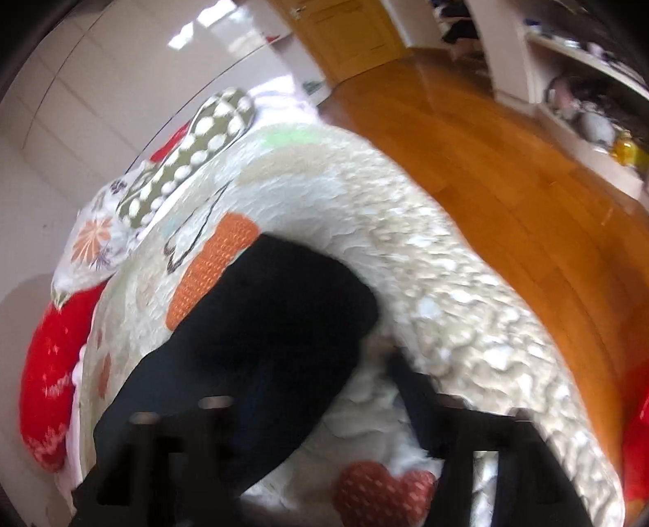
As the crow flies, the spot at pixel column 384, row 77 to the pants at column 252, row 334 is 240.1 centimeters.
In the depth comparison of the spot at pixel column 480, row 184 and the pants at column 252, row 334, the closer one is the pants at column 252, row 334.
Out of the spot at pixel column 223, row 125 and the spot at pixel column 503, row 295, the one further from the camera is the spot at pixel column 223, row 125.
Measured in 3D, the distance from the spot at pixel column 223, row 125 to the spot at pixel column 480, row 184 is 81.7 centimeters.
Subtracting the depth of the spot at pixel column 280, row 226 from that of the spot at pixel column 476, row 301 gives -5.8 centimeters.
